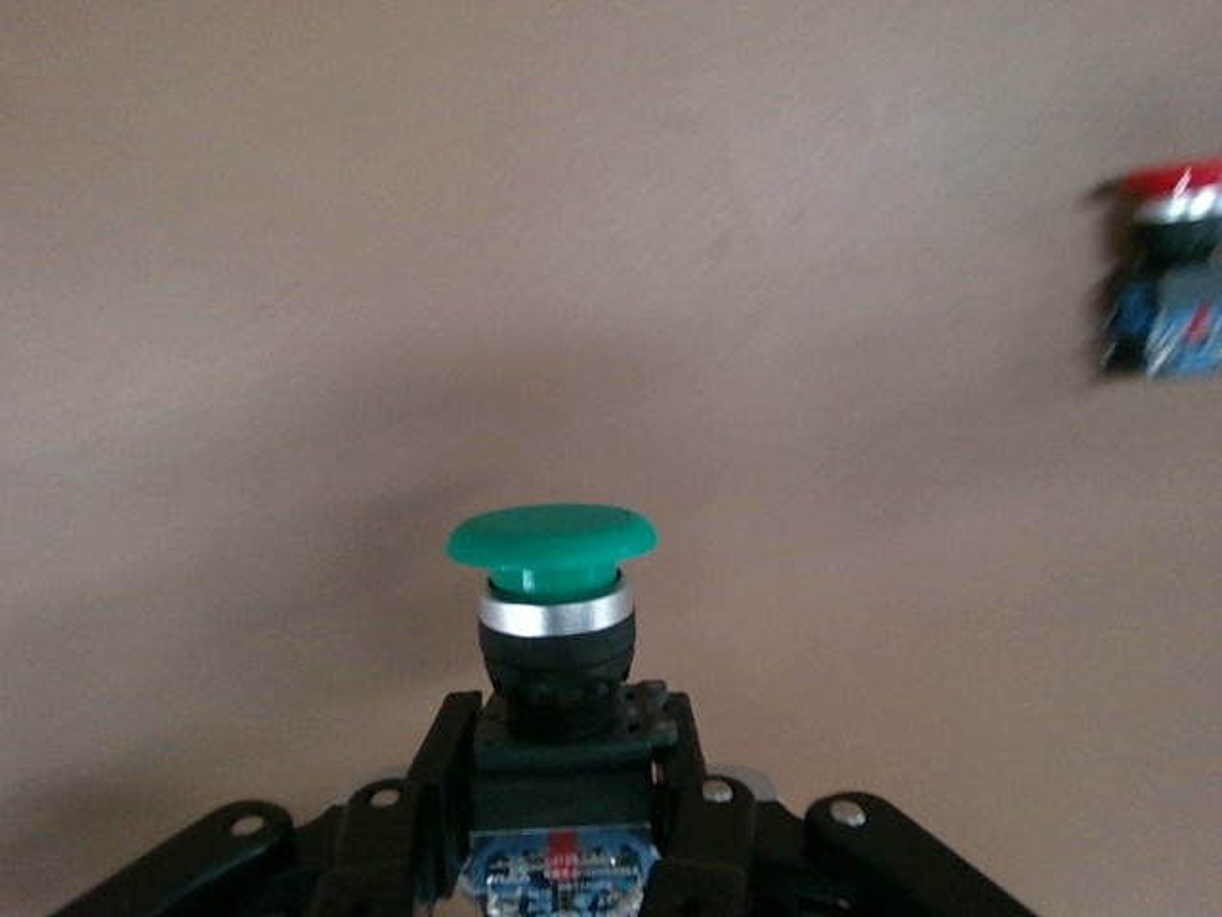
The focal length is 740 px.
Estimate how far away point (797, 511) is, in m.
0.32
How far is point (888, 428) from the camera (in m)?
0.31
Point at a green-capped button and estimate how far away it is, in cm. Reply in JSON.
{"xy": [554, 553], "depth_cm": 12.5}
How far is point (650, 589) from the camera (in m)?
0.32
